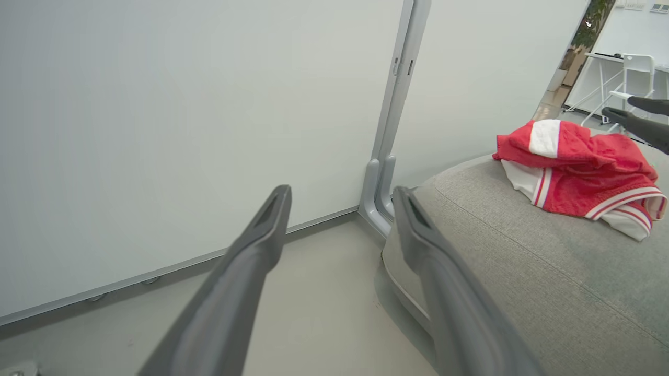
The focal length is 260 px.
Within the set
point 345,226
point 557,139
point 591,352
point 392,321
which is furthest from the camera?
point 345,226

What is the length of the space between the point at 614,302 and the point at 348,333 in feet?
1.301

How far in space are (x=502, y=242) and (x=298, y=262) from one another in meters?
0.421

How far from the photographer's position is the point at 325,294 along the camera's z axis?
0.557m

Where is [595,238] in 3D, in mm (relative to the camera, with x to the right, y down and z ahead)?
(358, 55, 337)

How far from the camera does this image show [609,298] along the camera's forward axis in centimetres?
28.2

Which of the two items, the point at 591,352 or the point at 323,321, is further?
the point at 323,321

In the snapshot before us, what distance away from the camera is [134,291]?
454 mm

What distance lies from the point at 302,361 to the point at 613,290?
17.77 inches

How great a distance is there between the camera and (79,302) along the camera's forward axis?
1.357 feet

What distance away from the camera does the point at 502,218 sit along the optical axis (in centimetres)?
37.8

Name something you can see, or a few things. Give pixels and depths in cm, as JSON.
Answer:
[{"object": "seat", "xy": [522, 272], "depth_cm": 33.4}, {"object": "clothing", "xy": [585, 172], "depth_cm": 37.3}]

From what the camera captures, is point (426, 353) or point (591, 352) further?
point (426, 353)

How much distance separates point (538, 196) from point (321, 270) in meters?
0.446

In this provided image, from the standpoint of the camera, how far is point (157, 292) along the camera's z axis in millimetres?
466

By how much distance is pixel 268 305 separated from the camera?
0.506 metres

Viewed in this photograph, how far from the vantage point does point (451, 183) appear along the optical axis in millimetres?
433

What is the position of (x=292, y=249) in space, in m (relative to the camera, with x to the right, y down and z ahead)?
(-0.110, 0.126, 0.642)
